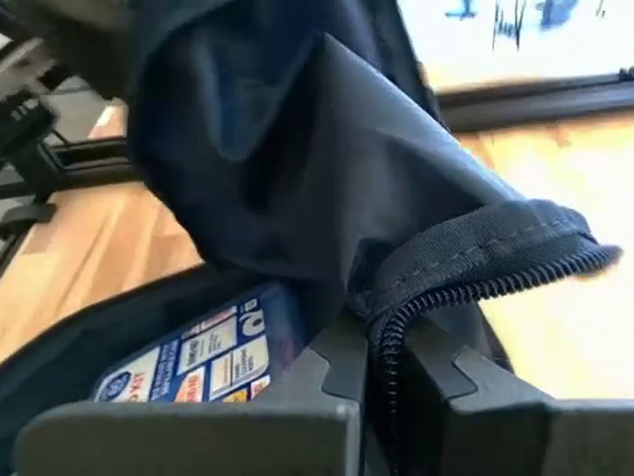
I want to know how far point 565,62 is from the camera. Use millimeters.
551 mm
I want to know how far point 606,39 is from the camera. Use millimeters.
579 mm
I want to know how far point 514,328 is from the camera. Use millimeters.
304 mm
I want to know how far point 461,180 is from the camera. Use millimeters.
97 mm
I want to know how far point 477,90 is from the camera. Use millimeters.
528 mm
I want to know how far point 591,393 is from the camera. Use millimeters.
264 mm
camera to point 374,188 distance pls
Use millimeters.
107 mm
